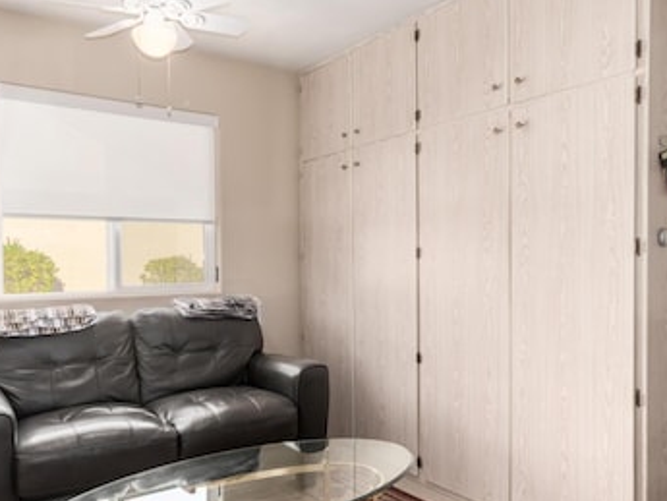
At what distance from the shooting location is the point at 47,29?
11.6 ft

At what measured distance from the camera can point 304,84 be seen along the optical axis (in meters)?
4.35

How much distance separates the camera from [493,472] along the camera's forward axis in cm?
286

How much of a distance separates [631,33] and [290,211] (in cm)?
258

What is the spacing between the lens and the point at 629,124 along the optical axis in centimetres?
232

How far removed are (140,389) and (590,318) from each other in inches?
93.2

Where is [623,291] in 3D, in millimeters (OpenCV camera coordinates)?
(1154, 162, 2332)

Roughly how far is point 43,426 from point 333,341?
5.96ft

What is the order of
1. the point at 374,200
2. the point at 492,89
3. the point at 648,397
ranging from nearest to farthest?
the point at 648,397, the point at 492,89, the point at 374,200

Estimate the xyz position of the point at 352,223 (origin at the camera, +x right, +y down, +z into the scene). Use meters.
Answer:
(0.13, -0.17, 3.85)

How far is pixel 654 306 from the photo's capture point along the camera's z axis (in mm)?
2304

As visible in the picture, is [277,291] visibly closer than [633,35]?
No

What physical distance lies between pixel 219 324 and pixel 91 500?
1.67 m

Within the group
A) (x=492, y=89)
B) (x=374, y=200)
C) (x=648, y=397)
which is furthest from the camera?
(x=374, y=200)

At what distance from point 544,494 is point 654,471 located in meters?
0.51

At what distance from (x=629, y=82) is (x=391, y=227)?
1.54 meters

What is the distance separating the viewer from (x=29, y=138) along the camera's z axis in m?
3.48

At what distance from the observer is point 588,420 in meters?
2.45

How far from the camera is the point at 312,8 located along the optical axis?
10.9 feet

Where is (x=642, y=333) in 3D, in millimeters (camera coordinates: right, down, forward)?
(1211, 325, 2284)

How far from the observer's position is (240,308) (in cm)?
379

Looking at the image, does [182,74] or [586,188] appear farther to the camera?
[182,74]

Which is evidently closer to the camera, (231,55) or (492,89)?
(492,89)
